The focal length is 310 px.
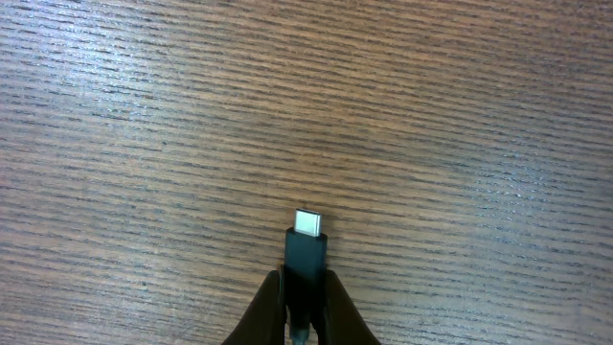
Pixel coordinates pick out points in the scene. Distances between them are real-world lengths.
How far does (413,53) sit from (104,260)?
11.1cm

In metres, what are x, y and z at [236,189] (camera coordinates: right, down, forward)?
(-0.020, 0.005, 0.093)

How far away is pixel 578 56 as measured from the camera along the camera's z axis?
0.086 m

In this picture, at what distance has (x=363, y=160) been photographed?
0.091 metres

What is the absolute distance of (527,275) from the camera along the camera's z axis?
9.8cm

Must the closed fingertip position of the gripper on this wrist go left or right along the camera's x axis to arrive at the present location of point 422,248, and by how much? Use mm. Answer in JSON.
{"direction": "right", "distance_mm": 37}

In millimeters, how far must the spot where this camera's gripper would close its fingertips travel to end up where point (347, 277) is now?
14

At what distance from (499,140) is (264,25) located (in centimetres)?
7.5

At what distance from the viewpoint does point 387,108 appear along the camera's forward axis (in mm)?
88

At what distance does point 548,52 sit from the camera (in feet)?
0.280

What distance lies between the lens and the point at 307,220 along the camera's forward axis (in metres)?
0.090

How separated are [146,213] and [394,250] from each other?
0.252 ft

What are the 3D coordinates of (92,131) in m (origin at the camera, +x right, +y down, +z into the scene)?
(-0.061, -0.012, 0.089)

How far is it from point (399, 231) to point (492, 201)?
2.9cm

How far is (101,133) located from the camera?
90 millimetres

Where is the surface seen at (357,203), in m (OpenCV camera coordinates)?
(0.016, 0.010, 0.093)

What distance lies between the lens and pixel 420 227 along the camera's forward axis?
95 millimetres

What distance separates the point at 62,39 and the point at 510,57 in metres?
0.124

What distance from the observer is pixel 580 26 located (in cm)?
8.4

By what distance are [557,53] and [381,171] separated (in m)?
0.058

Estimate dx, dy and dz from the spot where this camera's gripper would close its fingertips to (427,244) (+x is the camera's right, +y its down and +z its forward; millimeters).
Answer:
(39, -12, 1)
